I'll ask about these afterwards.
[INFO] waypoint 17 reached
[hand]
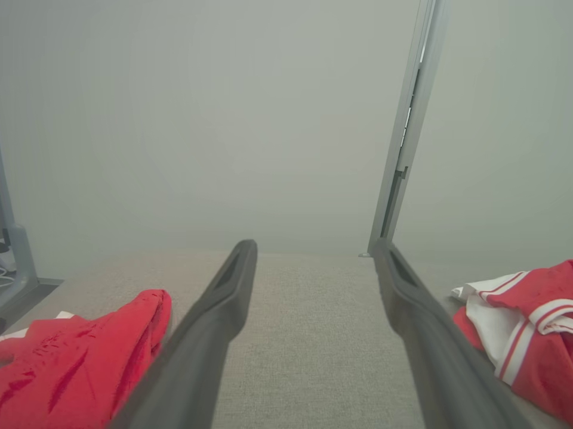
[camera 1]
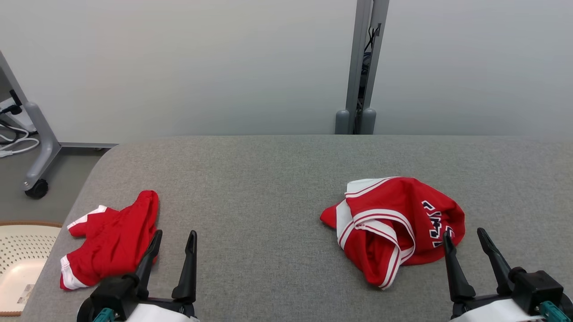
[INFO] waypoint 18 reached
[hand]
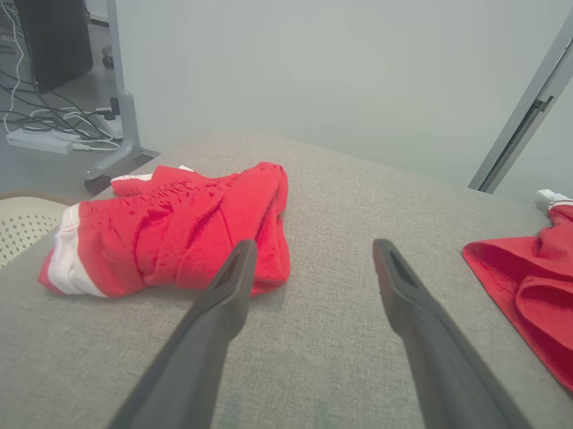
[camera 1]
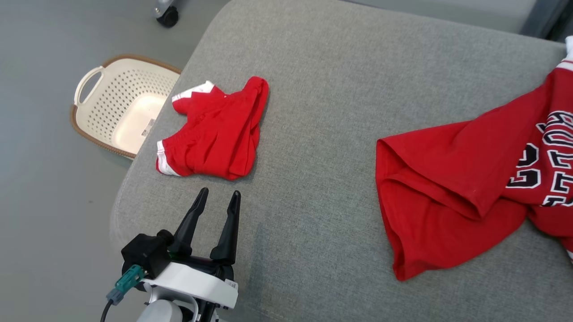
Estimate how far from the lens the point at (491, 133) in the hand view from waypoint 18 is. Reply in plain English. 63.7 centimetres.
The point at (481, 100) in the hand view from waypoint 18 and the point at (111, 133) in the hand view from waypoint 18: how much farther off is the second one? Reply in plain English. About 55.6 centimetres.
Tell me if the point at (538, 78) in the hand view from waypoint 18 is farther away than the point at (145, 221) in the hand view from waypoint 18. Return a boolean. True
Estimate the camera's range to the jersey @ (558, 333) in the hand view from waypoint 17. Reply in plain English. It's about 22.5 centimetres away.
